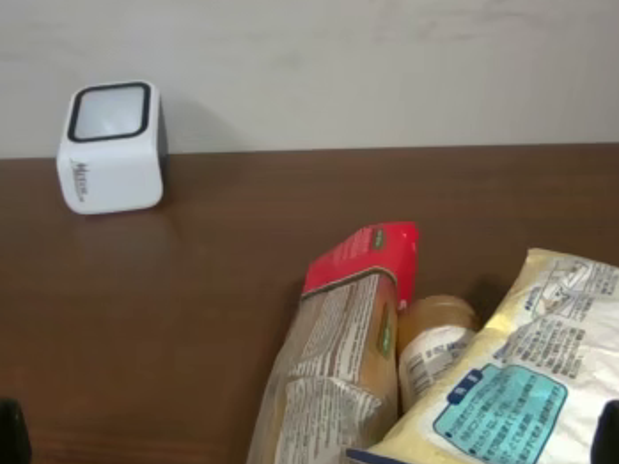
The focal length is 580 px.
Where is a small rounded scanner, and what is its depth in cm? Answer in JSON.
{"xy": [112, 144], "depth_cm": 51.5}
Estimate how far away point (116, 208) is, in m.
0.53
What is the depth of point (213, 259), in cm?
45.6
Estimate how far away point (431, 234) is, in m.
0.47
